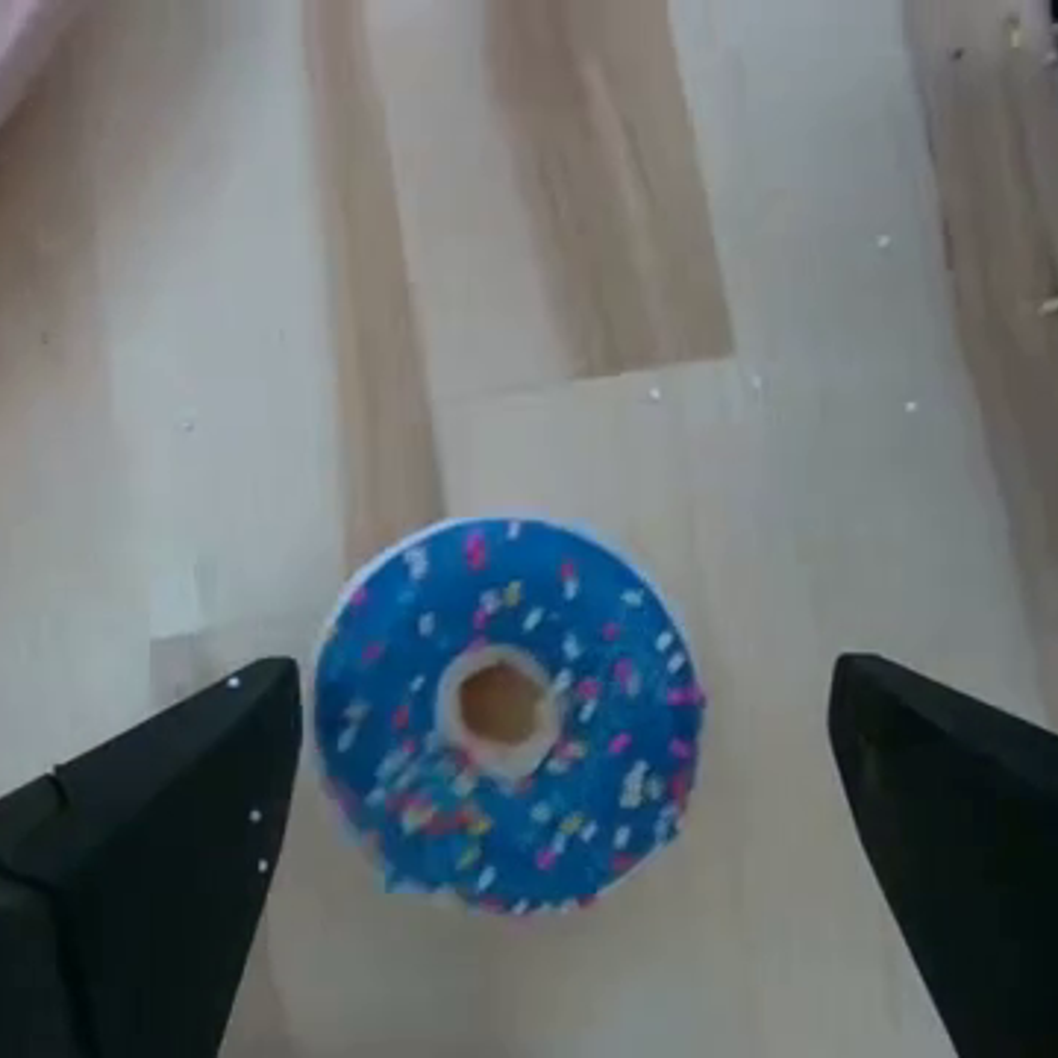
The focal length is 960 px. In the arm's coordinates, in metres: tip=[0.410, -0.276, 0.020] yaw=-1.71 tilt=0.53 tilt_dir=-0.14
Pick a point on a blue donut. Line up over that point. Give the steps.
Blue donut: pixel (506, 706)
Going straight down, the gripper lands at: (572, 706)
Gap right in the picture ≈ -0.008 m
Gap up in the picture ≈ 0.000 m
Picture right, in the arm's axes = (cos(yaw), sin(yaw)) = (cos(-1.71), sin(-1.71)) = (-0.139, -0.990)
Picture up, in the arm's axes = (-sin(yaw), cos(yaw)) = (0.990, -0.139)
Move = gap right × picture right + gap up × picture up = -0.008 × (-0.139, -0.990) + 0.000 × (0.990, -0.139) = (0.001, 0.008) m
Goal = tip + move = (0.410, -0.276) + (0.001, 0.008) = (0.411, -0.268) m
Length of the move = √(0.001² + 0.008²) = 0.008 m
Already lined up (within 0.02 m)? 0.008 < 0.02, so yes
